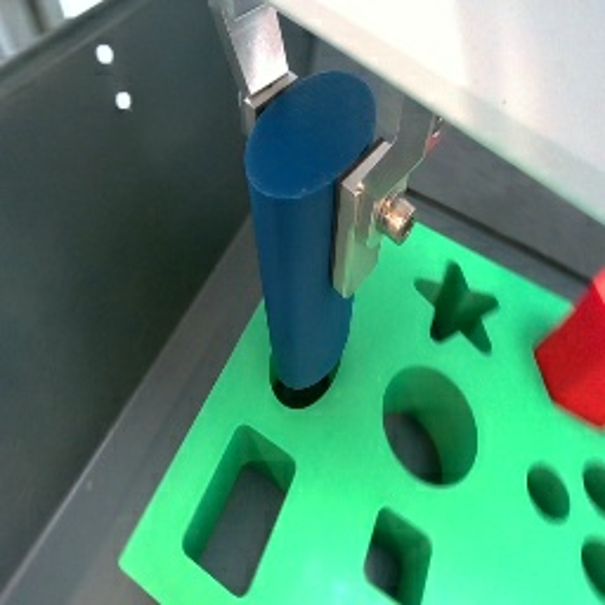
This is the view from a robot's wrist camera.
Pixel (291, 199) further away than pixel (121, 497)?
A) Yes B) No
B)
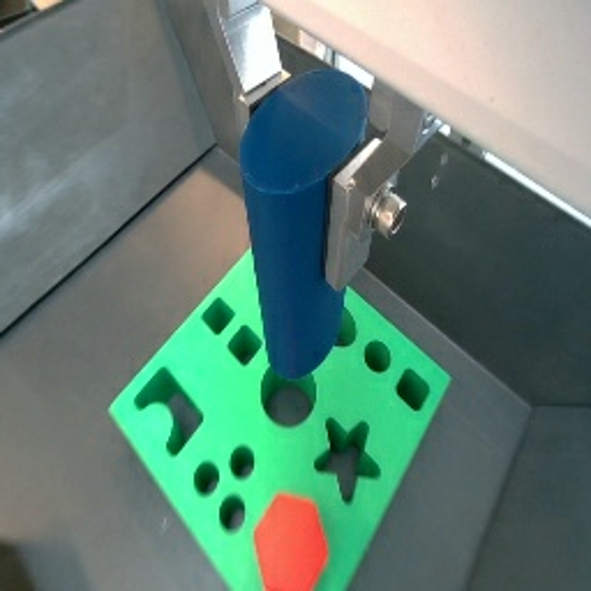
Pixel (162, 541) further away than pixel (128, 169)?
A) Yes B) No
B)
